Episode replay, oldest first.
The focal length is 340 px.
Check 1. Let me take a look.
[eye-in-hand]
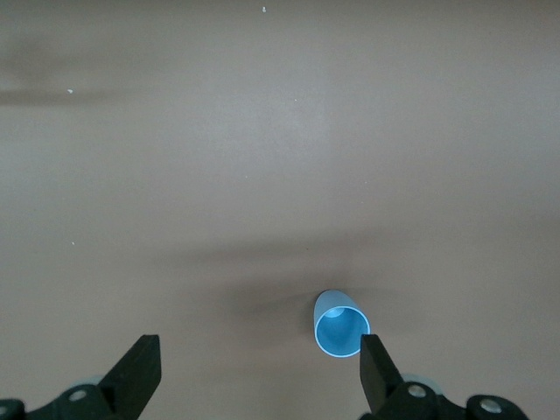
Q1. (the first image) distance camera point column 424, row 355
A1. 60.7 cm

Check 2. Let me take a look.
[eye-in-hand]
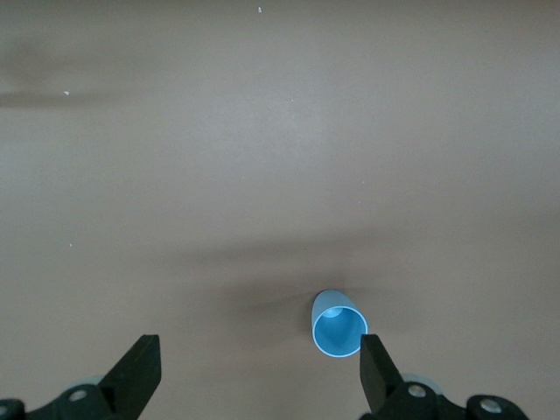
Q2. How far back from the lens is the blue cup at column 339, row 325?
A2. 56.1 cm

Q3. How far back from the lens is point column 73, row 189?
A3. 55.0 cm

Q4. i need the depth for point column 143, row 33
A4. 51.4 cm

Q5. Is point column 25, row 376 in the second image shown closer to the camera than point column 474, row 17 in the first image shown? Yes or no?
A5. No

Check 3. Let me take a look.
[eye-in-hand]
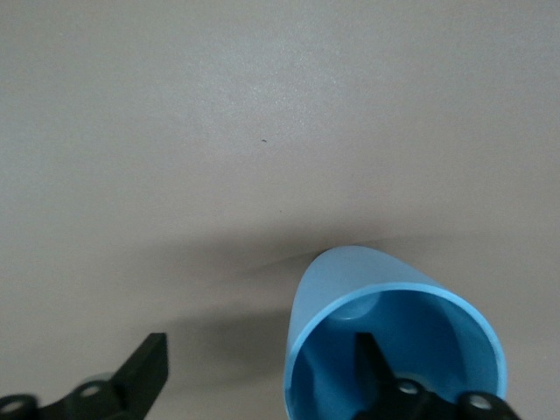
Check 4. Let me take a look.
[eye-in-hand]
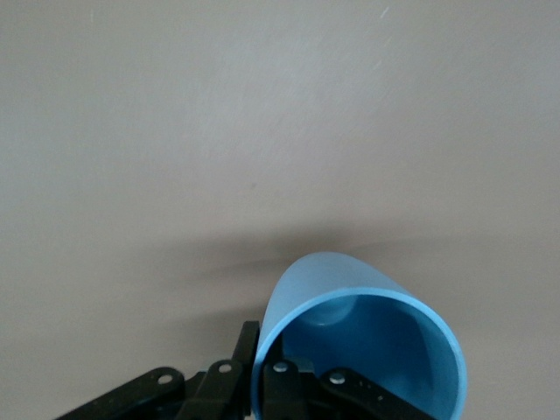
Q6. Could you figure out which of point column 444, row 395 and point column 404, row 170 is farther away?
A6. Point column 404, row 170

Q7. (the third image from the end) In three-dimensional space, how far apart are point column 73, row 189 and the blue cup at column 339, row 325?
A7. 49.0 cm

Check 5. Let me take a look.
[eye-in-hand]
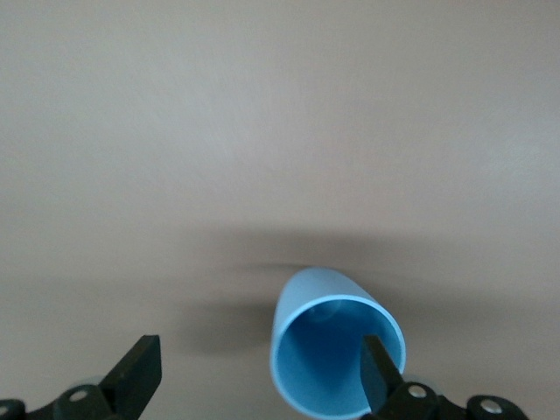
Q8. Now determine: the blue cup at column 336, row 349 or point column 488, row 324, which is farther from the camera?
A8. Point column 488, row 324

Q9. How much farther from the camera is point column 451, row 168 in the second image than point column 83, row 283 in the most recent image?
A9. 26.8 cm

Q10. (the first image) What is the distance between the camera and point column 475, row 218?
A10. 57.0 cm

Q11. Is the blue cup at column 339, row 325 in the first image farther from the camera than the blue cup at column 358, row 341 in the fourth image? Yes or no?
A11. Yes

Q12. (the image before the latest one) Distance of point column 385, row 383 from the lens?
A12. 17.2 cm

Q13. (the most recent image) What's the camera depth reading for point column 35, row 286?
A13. 28.6 cm

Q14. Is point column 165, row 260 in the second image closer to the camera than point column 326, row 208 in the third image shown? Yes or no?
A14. No

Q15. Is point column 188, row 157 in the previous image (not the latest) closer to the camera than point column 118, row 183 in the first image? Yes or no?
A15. Yes

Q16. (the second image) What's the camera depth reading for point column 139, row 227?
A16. 56.2 cm

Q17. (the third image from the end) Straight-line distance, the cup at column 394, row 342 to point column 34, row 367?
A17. 23.3 cm

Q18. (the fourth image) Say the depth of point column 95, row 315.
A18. 25.0 cm

